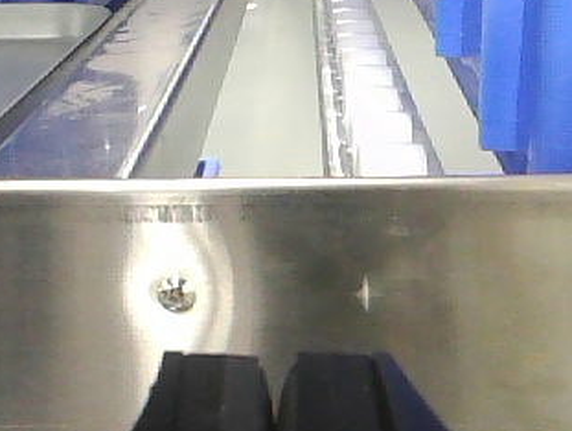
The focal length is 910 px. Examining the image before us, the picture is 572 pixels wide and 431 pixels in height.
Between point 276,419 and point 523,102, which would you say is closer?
point 276,419

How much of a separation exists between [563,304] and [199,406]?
0.132 m

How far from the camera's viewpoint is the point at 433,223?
8.08 inches

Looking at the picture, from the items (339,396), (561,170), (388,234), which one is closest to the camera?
(339,396)

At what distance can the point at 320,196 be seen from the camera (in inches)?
8.06

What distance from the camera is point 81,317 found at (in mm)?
213

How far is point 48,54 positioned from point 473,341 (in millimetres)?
269

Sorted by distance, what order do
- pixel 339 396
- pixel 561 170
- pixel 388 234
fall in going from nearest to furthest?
pixel 339 396 < pixel 388 234 < pixel 561 170

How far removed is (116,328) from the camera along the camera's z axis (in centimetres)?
21.4

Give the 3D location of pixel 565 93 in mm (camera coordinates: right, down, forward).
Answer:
(71, -31, 230)

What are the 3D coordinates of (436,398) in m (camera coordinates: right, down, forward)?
(0.035, 0.042, 0.212)

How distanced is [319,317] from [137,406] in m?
0.048

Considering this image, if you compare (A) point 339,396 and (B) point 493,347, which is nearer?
(A) point 339,396

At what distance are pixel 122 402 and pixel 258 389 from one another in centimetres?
12.4

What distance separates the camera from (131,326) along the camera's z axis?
21.3 cm

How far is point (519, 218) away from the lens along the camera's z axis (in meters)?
0.204

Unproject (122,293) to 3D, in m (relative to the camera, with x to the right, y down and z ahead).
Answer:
(-0.038, 0.018, 0.212)

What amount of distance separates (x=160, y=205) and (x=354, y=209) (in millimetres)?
45

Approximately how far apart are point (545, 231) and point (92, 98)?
19.0 centimetres

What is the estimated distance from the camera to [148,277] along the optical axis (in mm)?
212

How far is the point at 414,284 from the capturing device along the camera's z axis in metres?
0.208

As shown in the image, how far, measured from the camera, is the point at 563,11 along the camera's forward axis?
221mm

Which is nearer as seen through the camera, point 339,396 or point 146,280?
point 339,396
